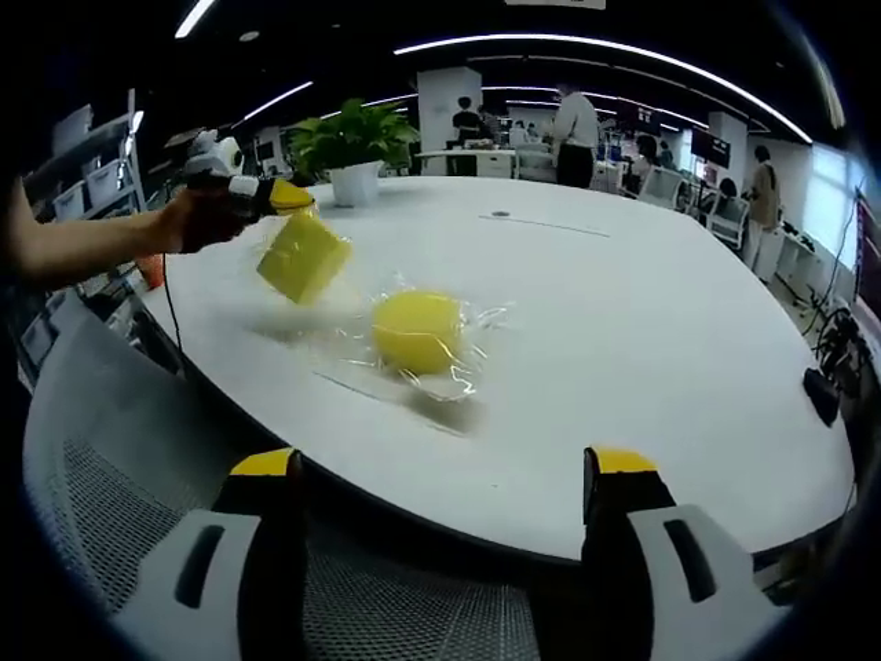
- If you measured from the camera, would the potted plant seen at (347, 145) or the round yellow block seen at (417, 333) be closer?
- The round yellow block
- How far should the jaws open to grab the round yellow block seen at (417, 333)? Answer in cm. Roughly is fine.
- 7 centimetres
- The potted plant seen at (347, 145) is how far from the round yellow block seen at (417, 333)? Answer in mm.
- 688 millimetres
